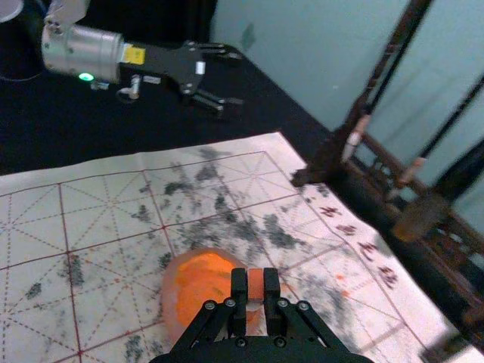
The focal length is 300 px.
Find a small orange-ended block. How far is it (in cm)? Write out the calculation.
Location: (255, 274)
Edges: (255, 268), (255, 301)
Span in pixels = 301 − 268 = 33 px
Actual span ≈ 1.6 cm
Depth = focal length × actual span ÷ span in pixels = 300 × 1.6 ÷ 33 = 14.5 cm
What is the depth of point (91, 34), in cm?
32.0
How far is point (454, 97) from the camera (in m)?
0.382
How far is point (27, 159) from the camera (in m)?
0.377
